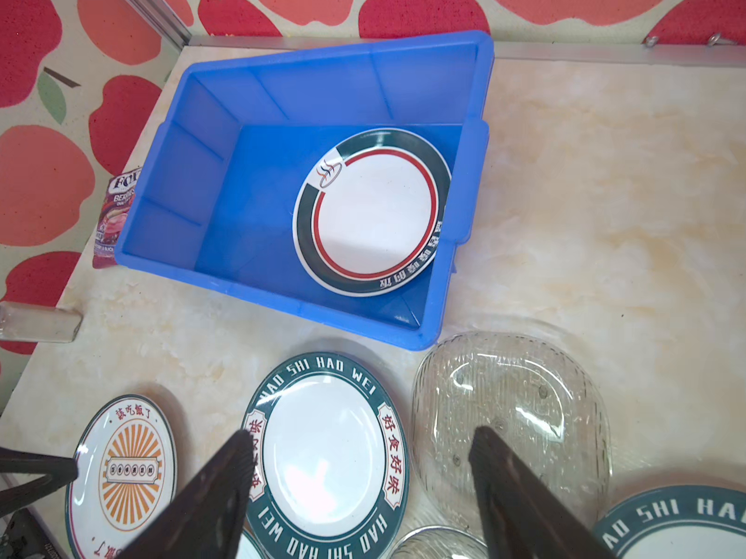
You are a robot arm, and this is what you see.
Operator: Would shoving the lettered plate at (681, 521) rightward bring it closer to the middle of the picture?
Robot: no
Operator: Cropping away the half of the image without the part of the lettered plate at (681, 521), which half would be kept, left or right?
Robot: right
